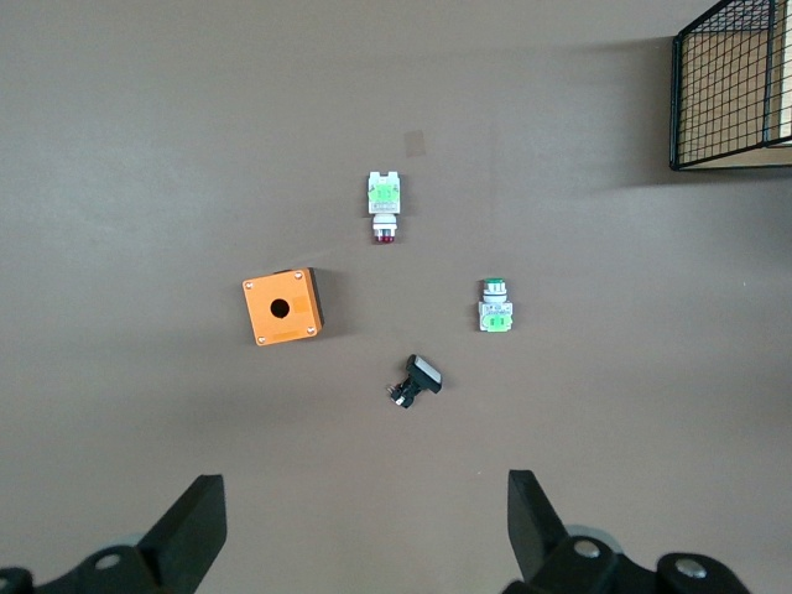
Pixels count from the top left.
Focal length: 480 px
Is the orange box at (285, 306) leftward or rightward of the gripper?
left
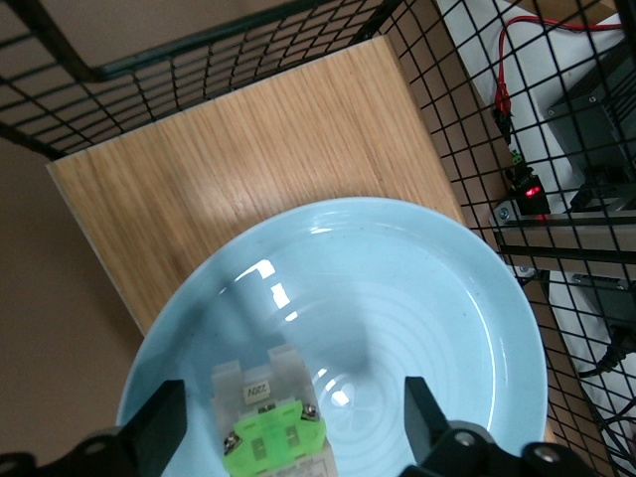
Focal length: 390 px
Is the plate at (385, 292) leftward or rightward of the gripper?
right
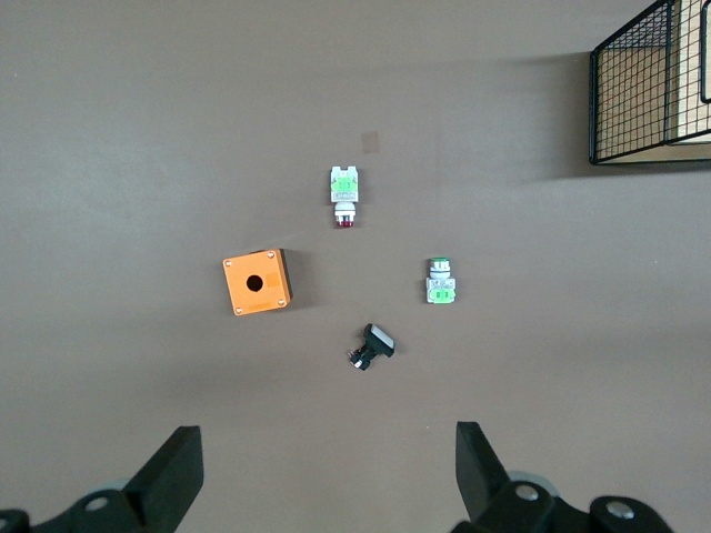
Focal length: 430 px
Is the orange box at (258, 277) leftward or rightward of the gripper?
left
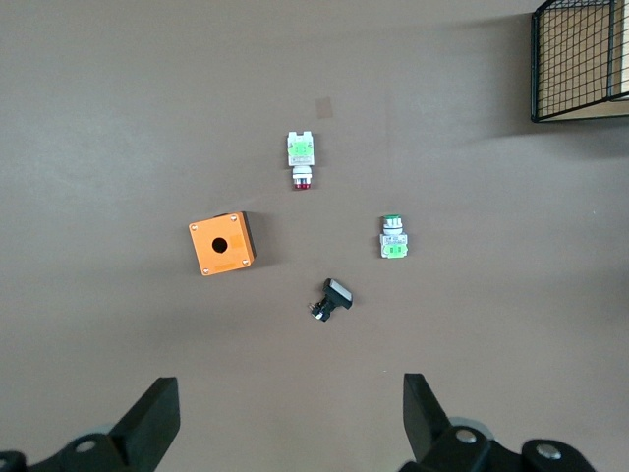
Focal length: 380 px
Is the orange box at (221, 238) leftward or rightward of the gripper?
left
